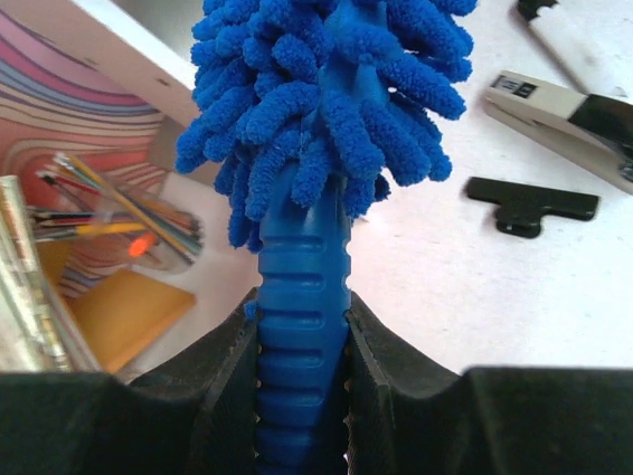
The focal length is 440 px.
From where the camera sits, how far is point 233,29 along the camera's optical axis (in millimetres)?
108

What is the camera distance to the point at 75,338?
0.385 metres

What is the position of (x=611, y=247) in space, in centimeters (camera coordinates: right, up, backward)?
(22.1, -0.8, -33.0)

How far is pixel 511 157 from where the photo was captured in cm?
38.6

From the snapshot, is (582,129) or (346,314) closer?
(346,314)

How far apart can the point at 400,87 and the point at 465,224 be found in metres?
0.308

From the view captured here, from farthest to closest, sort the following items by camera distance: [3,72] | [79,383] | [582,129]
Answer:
[3,72], [582,129], [79,383]

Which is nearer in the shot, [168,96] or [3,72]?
[168,96]

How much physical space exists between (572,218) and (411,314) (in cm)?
15.1

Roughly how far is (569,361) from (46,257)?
53.3 centimetres

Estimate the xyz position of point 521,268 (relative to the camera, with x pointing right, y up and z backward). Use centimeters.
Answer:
(16.6, -2.5, -35.7)

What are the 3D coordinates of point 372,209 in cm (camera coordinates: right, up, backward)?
(5.6, 2.8, -44.0)

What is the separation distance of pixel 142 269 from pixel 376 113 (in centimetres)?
54.7

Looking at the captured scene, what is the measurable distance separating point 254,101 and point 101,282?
56.1cm

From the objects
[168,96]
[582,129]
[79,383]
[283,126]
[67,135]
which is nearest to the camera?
[79,383]

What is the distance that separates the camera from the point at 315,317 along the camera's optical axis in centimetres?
10.7

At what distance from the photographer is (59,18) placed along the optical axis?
22.9 centimetres

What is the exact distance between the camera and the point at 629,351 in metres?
0.307

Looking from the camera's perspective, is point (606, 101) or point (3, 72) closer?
point (606, 101)

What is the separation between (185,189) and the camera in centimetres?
59.3

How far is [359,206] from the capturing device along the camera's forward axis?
10.9 centimetres

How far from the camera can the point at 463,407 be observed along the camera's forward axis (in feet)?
0.139

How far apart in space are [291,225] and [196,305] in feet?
1.467
